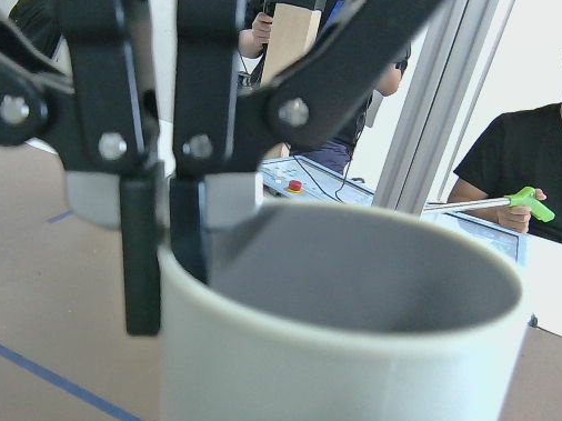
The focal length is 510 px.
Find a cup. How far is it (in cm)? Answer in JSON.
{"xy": [342, 353], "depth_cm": 8.9}
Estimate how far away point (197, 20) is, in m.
0.10
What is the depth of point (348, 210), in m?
0.16
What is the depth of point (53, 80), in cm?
11.5
